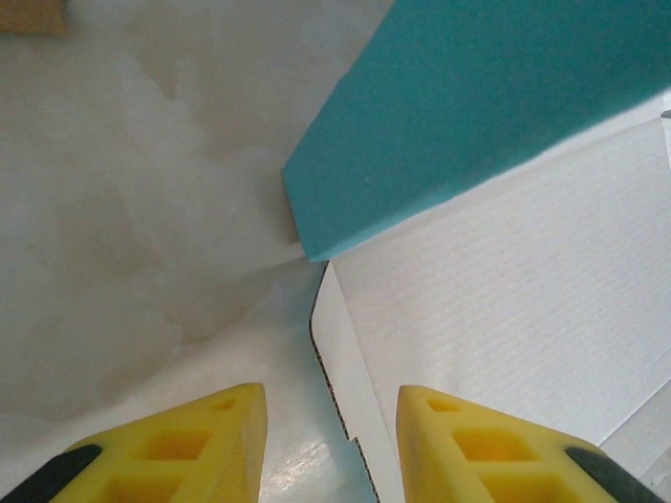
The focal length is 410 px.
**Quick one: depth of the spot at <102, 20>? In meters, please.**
0.098 m

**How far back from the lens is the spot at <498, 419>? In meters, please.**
0.073 m

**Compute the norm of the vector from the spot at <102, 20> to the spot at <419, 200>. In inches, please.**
3.6 in

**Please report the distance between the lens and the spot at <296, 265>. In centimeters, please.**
12.2 cm

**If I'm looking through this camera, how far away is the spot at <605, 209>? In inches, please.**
7.2 in

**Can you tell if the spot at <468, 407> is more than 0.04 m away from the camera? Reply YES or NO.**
YES

